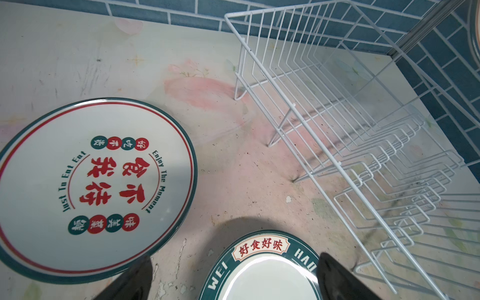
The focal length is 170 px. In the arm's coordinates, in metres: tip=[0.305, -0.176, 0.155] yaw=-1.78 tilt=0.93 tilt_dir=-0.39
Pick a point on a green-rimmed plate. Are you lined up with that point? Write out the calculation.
Green-rimmed plate: at (259, 272)
Where the gripper would land if lowered vertically: (204, 255)
Offset right in the picture ≈ 0.074 m
Offset up in the picture ≈ -0.020 m
Picture right, in the arm's axes = (cos(yaw), sin(yaw)) = (cos(-1.78), sin(-1.78)) = (-0.208, -0.978)
Picture up, in the arm's axes = (-sin(yaw), cos(yaw)) = (0.978, -0.208)
Move = offset right * picture right + offset up * picture up = 0.074 * (-0.208, -0.978) + (-0.020) * (0.978, -0.208) = (-0.035, -0.068) m
Goal = tip + move = (0.305, -0.176) + (-0.035, -0.068) = (0.270, -0.244) m
Distance to move = sqrt((-0.035)^2 + (-0.068)^2) = 0.076 m
Lined up (within 0.02 m)? 0.076 >= 0.02, so no
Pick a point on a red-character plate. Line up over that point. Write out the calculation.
Red-character plate: at (95, 182)
Where the gripper would land if lowered vertically: (204, 255)
Offset right in the picture ≈ -0.137 m
Offset up in the picture ≈ 0.075 m
Picture right, in the arm's axes = (cos(yaw), sin(yaw)) = (cos(-1.78), sin(-1.78)) = (-0.208, -0.978)
Picture up, in the arm's axes = (-sin(yaw), cos(yaw)) = (0.978, -0.208)
Move = offset right * picture right + offset up * picture up = -0.137 * (-0.208, -0.978) + 0.075 * (0.978, -0.208) = (0.102, 0.118) m
Goal = tip + move = (0.305, -0.176) + (0.102, 0.118) = (0.407, -0.058) m
Distance to move = sqrt(0.102^2 + 0.118^2) = 0.156 m
Lined up to begin with (within 0.02 m)? 0.156 >= 0.02, so no
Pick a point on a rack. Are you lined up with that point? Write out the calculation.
Rack: at (364, 130)
Where the gripper would land if lowered vertically: (204, 255)
Offset right in the picture ≈ 0.350 m
Offset up in the picture ≈ 0.238 m
Picture right, in the arm's axes = (cos(yaw), sin(yaw)) = (cos(-1.78), sin(-1.78)) = (-0.208, -0.978)
Picture up, in the arm's axes = (-sin(yaw), cos(yaw)) = (0.978, -0.208)
Move = offset right * picture right + offset up * picture up = 0.350 * (-0.208, -0.978) + 0.238 * (0.978, -0.208) = (0.160, -0.392) m
Goal = tip + move = (0.305, -0.176) + (0.160, -0.392) = (0.465, -0.568) m
Distance to move = sqrt(0.160^2 + (-0.392)^2) = 0.423 m
Lined up (within 0.02 m)? 0.423 >= 0.02, so no
